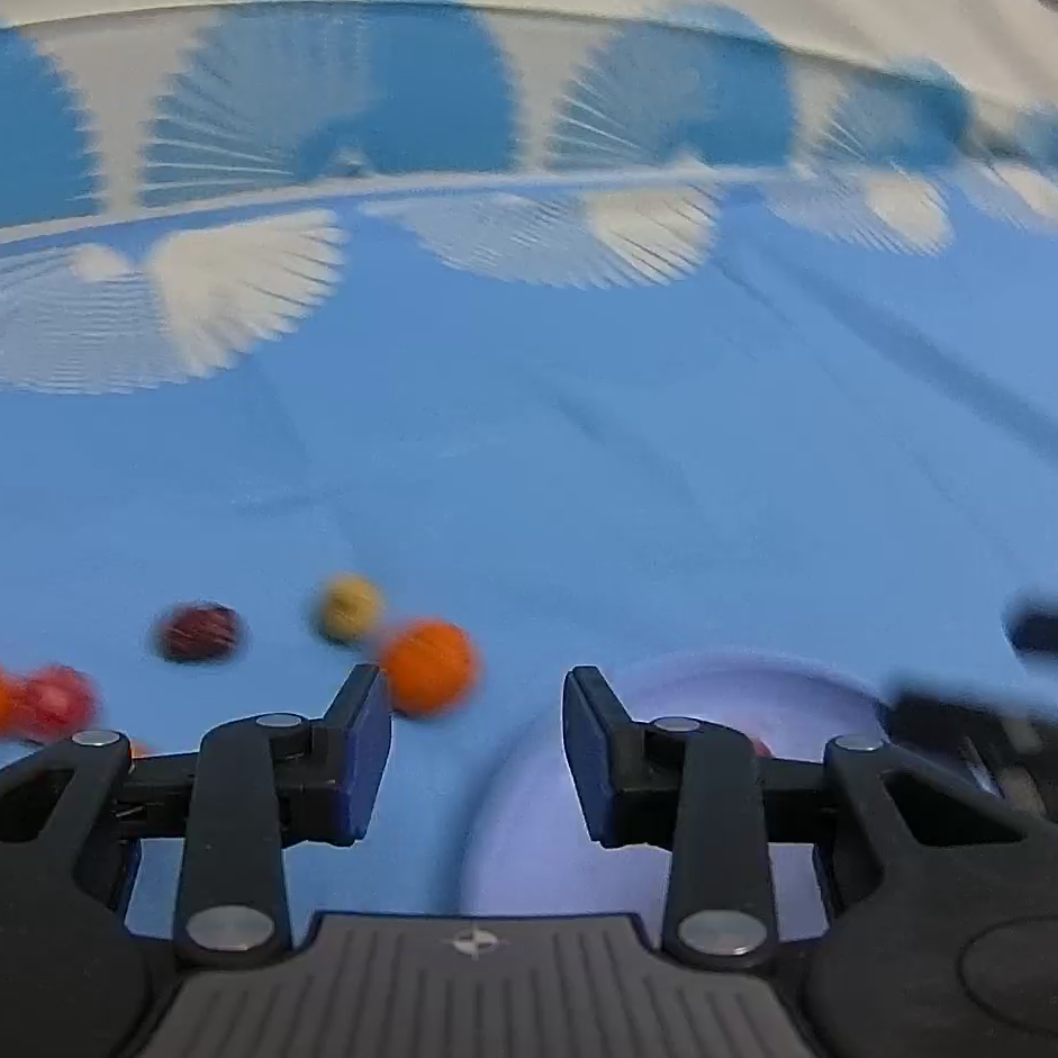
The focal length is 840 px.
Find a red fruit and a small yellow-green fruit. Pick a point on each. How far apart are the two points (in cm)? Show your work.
Red fruit: pixel (53, 703), depth ~ 25.9 cm
Small yellow-green fruit: pixel (352, 606), depth ~ 32.1 cm
Difference across the image ~ 10.4 cm
Depth difference = 32.1 - 25.9 = 6.2 cm
Distance = sqrt(difference across the image**2 + depth difference**2) = sqrt(10.4**2 + 6.2**2) = 12.1 cm
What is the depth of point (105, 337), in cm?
43.9
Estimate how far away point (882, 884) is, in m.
0.060
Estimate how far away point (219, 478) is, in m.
0.377
